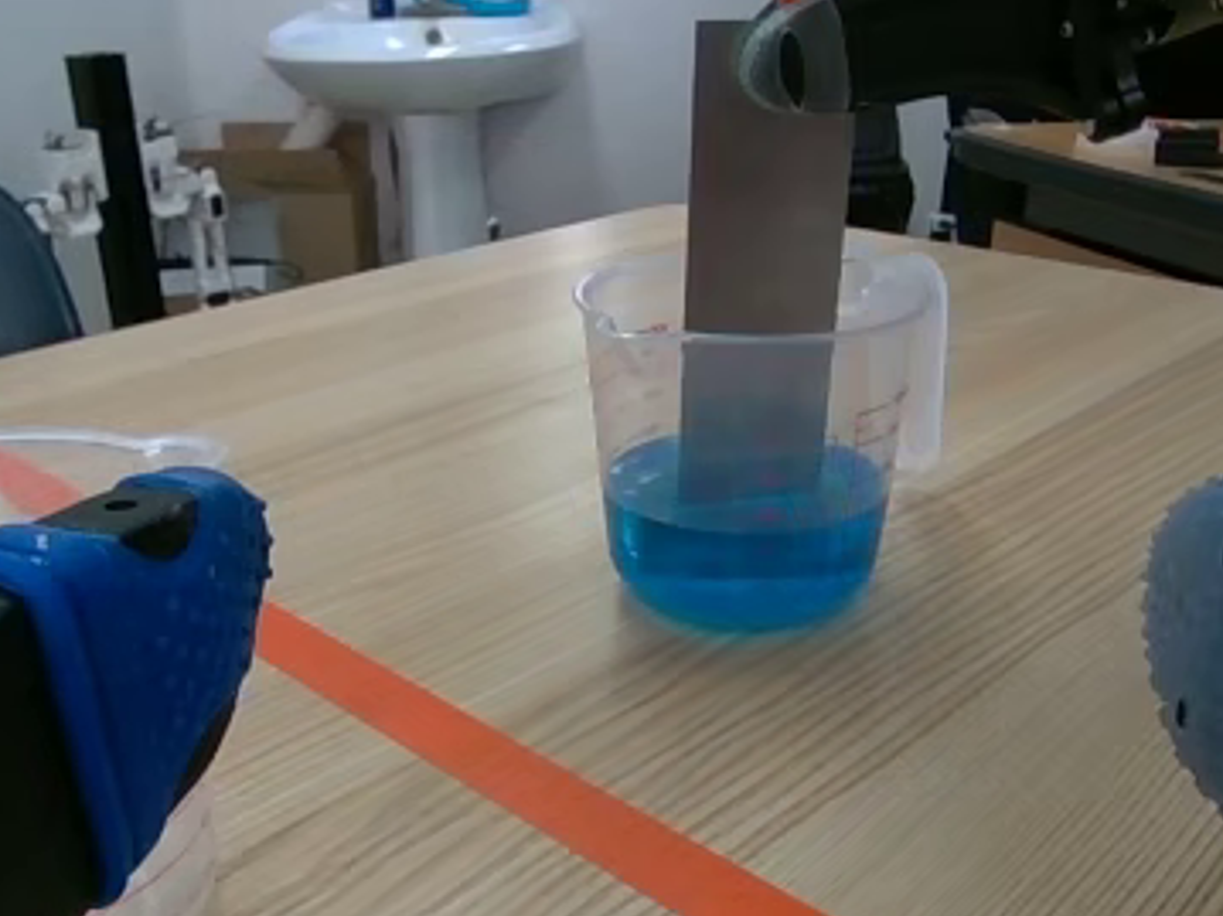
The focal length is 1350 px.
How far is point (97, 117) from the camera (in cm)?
184.0
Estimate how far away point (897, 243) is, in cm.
79.9
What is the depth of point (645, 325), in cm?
37.3
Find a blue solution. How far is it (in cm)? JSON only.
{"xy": [747, 563], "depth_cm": 35.1}
